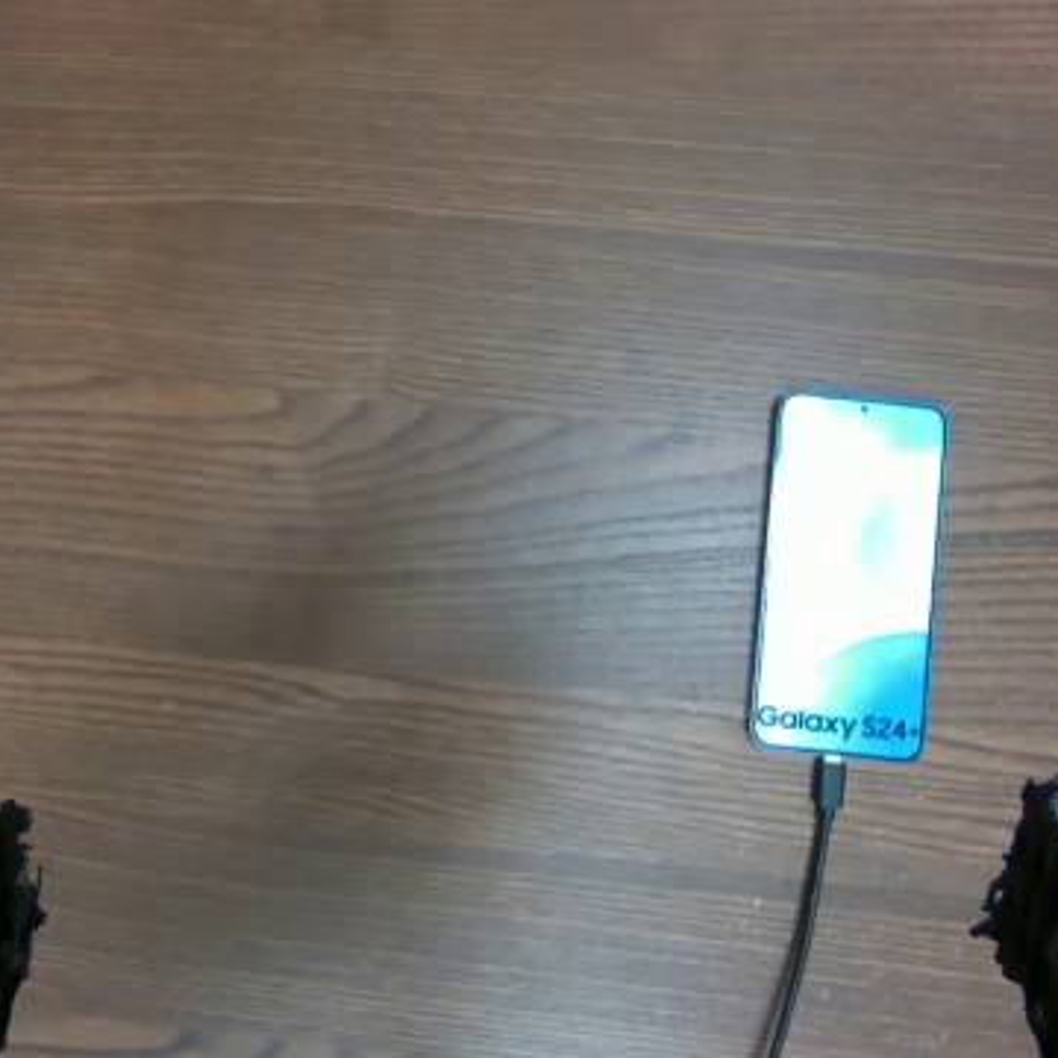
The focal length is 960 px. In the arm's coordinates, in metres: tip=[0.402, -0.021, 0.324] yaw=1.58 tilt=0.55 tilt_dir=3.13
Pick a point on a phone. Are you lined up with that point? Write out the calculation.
Phone: at (859, 445)
Going straight down, the gripper lands at: (473, 678)
Error right in the picture: about 0.169 m
Error up in the picture: about 0.104 m
Picture right, in the arm's axes = (cos(yaw), sin(yaw)) = (cos(1.58), sin(1.58)) = (-0.009, 1.000)
Picture up, in the arm's axes = (-sin(yaw), cos(yaw)) = (-1.000, -0.009)
Move = error right * picture right + error up * picture up = 0.169 * (-0.009, 1.000) + 0.104 * (-1.000, -0.009) = (-0.106, 0.168) m
Target = tip + move = (0.402, -0.021) + (-0.106, 0.168) = (0.296, 0.147) m
Distance to move = sqrt((-0.106)^2 + 0.168^2) = 0.199 m
Lined up (within 0.02 m)? 0.199 >= 0.02, so no
